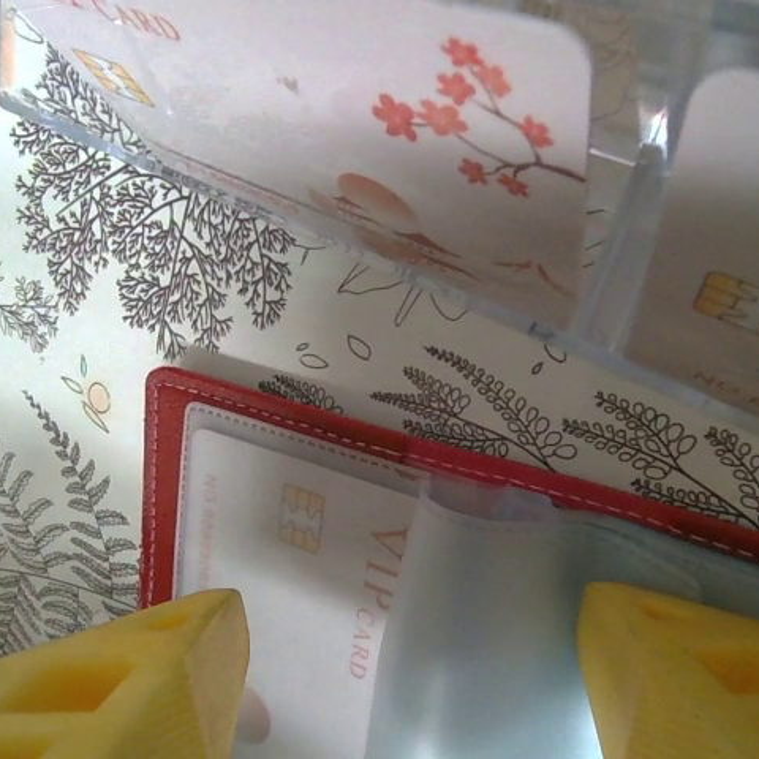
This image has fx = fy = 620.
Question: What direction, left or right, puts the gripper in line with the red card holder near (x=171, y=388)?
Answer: left

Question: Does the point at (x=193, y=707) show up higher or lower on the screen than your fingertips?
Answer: lower

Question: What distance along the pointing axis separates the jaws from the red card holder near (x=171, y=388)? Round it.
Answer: 5 cm

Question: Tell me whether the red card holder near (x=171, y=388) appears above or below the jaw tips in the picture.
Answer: above

